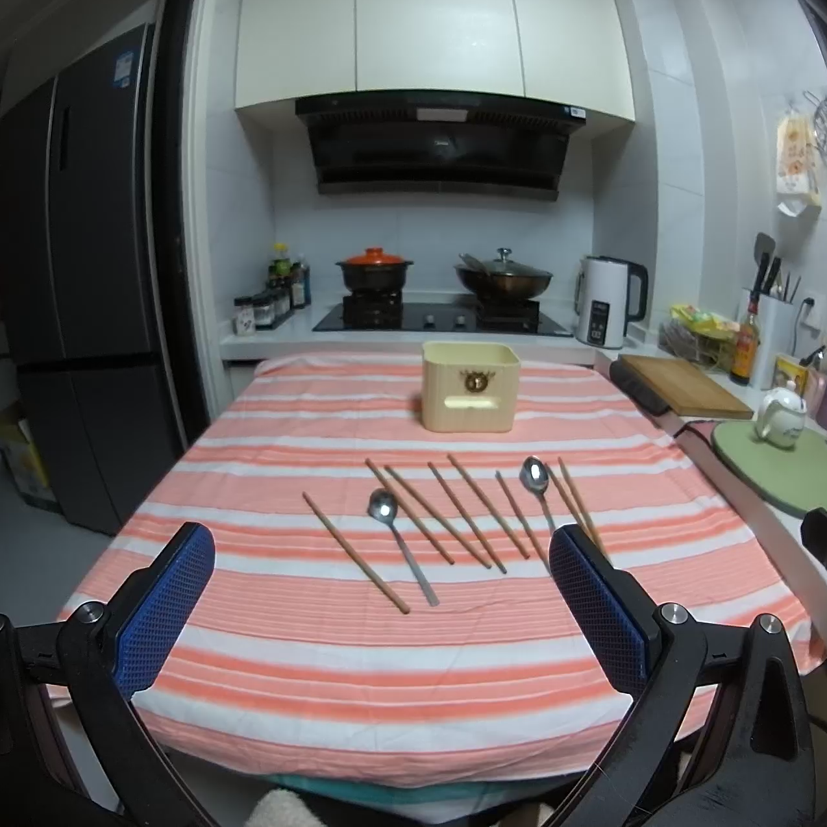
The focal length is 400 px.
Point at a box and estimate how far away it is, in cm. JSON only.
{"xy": [471, 383], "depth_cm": 63.9}
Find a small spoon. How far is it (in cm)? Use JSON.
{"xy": [381, 503], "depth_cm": 48.1}
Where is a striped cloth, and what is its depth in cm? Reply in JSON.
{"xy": [294, 670], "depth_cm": 28.7}
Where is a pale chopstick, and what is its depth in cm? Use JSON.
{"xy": [384, 588], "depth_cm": 37.8}
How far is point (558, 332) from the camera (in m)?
1.079
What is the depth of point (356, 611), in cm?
35.3
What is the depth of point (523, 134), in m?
1.039
